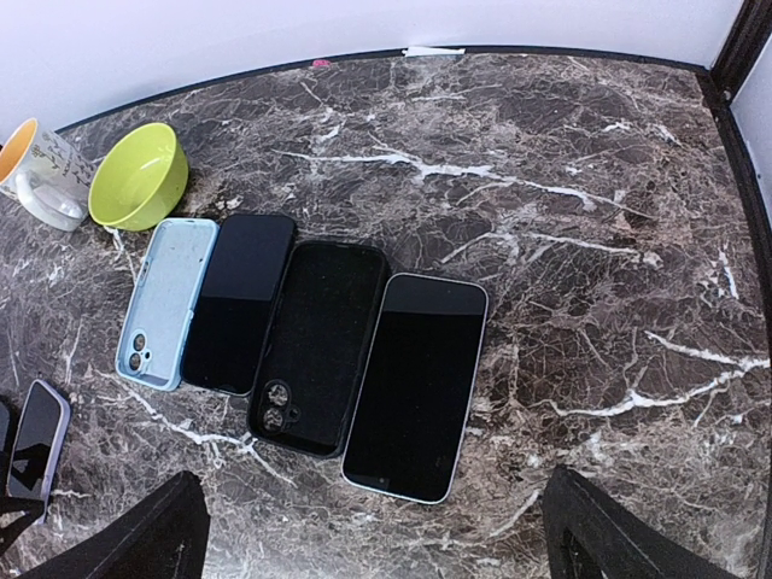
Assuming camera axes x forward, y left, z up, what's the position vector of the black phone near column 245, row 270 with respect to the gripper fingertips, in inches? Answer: (8.7, 4.0, 2.7)
